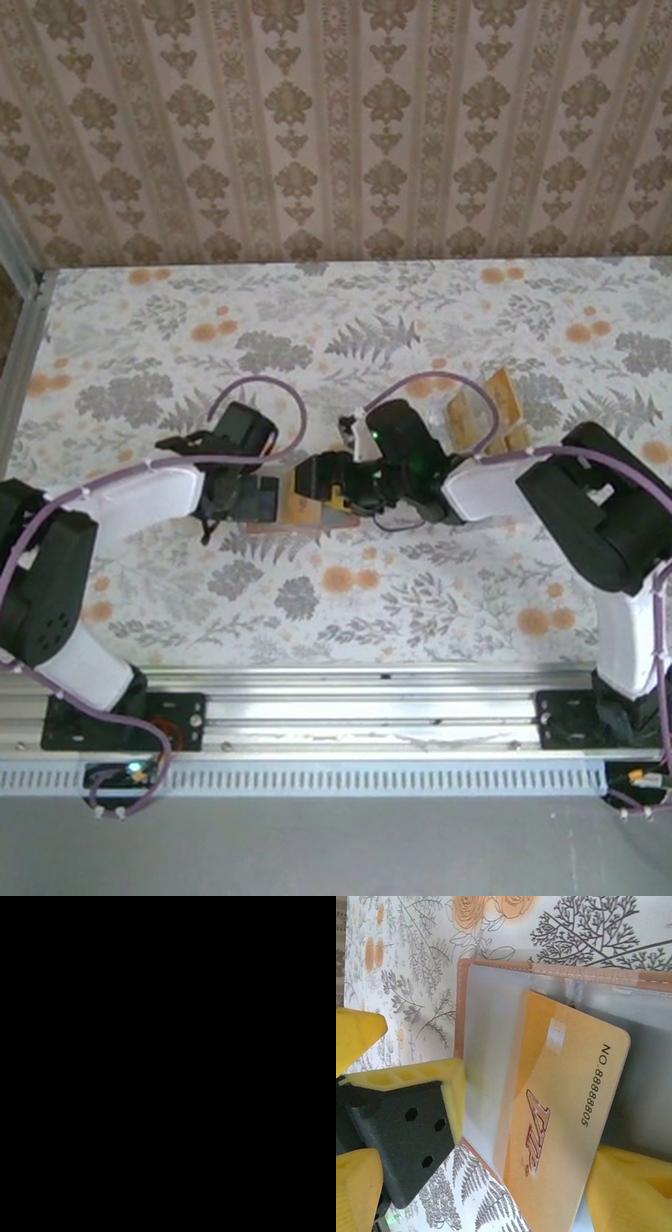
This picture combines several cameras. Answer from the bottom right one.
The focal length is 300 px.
[request] is the card holder at pixel (661,1017) left of the jaws
(yes/no)
[reply] no
[request] The card holder at pixel (661,1017): how far above or below the gripper axis, as the wrist camera sees it? (in centimeters)
[reply] up: 4.5 cm
[request] How far must you still advance to be level with the card holder at pixel (661,1017)? (in centimeters)
[reply] 0.7 cm
